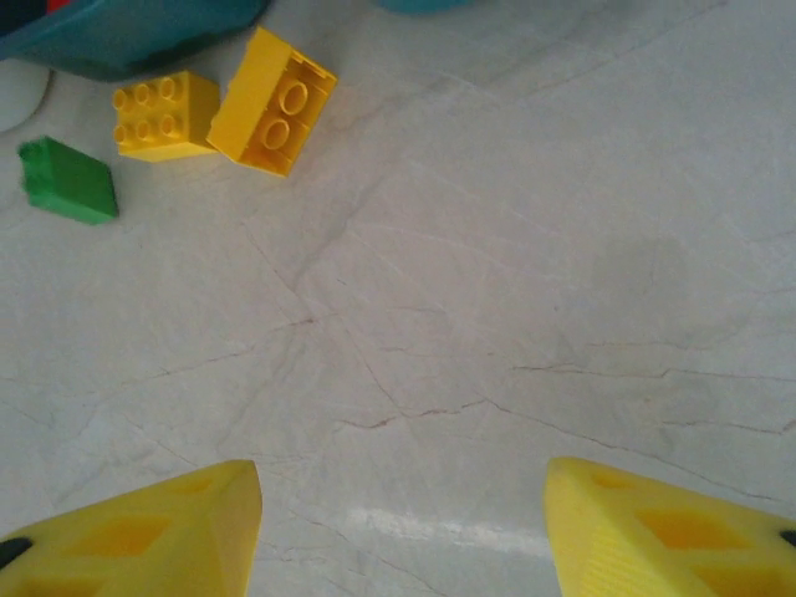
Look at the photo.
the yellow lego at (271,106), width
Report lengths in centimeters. 3.6 centimeters
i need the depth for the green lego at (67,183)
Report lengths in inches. 9.3 inches
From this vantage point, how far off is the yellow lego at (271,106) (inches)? 7.4 inches
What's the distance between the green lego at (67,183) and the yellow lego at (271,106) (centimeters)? 12.3 centimeters
